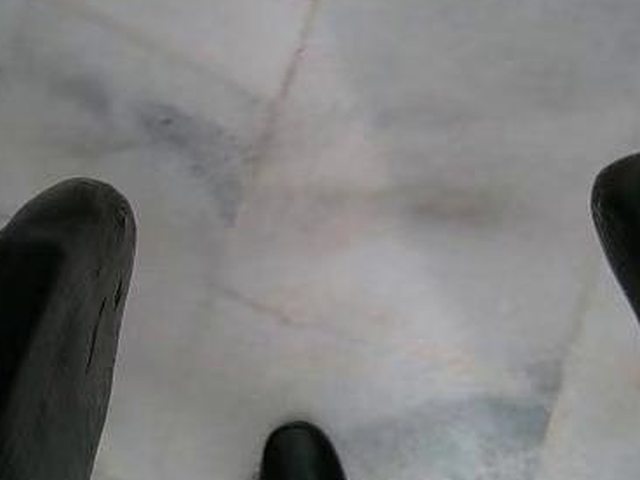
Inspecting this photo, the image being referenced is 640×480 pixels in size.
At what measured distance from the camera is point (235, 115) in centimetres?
65.4

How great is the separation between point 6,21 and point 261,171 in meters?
0.306

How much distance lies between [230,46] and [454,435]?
0.405 meters

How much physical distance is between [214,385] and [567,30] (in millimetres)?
457

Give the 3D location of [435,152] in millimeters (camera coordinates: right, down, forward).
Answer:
(105, -80, 651)

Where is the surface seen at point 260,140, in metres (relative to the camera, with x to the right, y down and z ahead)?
(-0.056, -0.093, 0.651)

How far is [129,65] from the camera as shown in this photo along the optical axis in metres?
0.661

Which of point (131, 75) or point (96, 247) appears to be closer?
point (96, 247)

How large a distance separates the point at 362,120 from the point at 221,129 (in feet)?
0.430

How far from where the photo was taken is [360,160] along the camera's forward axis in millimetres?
650

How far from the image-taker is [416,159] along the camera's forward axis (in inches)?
25.61

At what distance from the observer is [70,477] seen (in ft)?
0.247

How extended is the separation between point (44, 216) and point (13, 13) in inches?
27.26

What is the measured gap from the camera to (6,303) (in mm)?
64

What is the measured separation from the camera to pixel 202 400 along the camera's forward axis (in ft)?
2.044

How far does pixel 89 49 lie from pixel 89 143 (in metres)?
0.095

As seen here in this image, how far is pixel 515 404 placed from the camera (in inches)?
24.81

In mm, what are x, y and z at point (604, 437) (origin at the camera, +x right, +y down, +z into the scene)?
(237, 165, 629)

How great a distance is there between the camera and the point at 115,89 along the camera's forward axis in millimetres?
659

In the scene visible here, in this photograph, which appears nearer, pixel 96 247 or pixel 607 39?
pixel 96 247

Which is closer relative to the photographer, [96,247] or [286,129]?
[96,247]
